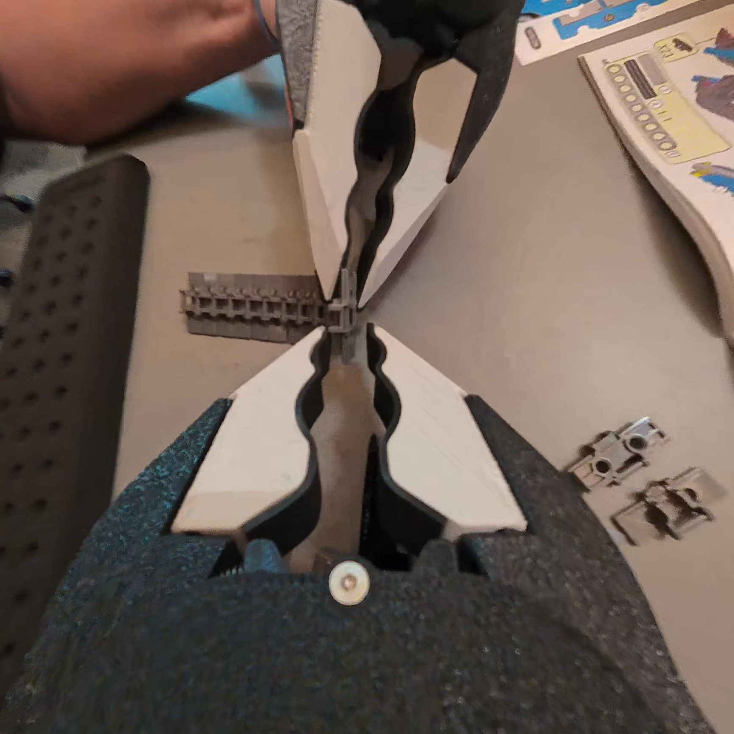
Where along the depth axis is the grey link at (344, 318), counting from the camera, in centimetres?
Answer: about 14.3 centimetres
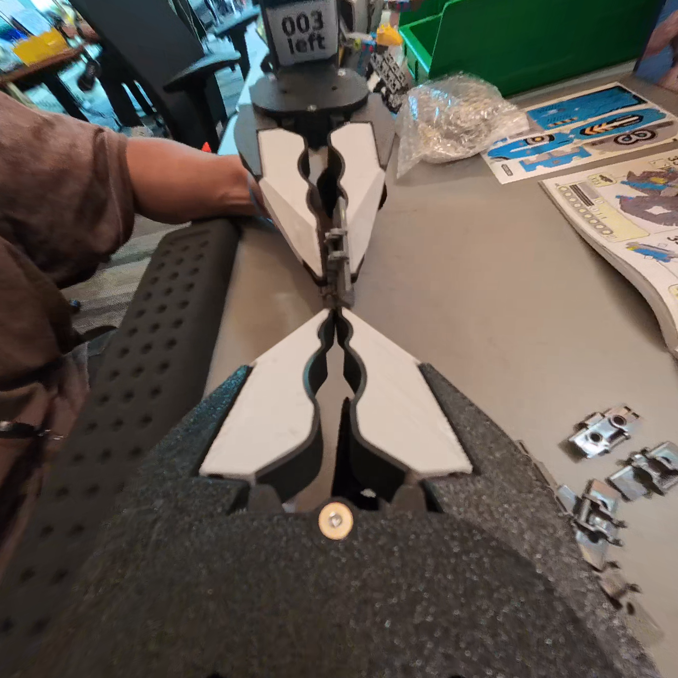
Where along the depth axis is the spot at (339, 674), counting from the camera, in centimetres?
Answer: about 3.6 centimetres
